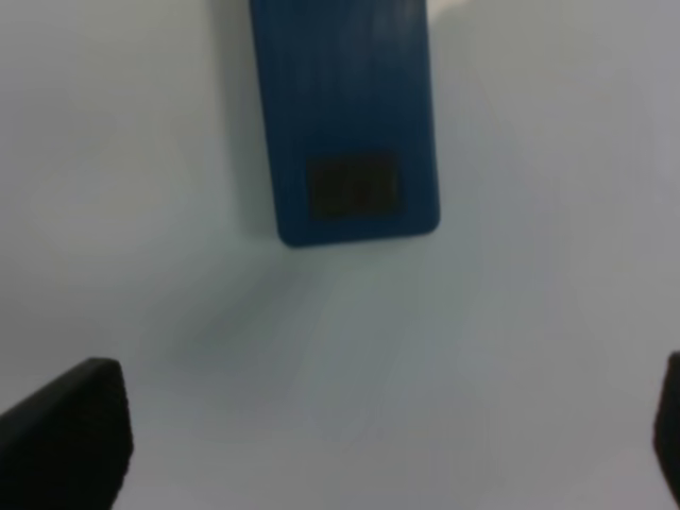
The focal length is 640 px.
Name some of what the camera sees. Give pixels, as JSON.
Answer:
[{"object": "eraser", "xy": [346, 117]}]

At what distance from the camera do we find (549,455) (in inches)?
8.44

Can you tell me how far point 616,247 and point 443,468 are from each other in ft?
0.30

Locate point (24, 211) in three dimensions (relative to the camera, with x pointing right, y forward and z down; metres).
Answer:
(-0.100, 0.209, -0.013)

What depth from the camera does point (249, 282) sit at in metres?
0.21

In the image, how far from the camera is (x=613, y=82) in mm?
193

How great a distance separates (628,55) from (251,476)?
17.9cm

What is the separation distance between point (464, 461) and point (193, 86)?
0.15 metres

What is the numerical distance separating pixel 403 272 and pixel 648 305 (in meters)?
0.08

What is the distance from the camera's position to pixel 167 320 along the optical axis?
216 mm

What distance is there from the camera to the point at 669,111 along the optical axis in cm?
19.3

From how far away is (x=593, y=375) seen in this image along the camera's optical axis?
0.21 meters

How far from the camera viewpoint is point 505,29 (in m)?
0.19

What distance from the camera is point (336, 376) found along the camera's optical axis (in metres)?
0.22

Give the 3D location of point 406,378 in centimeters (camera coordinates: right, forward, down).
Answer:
(2.2, 21.4, 4.2)
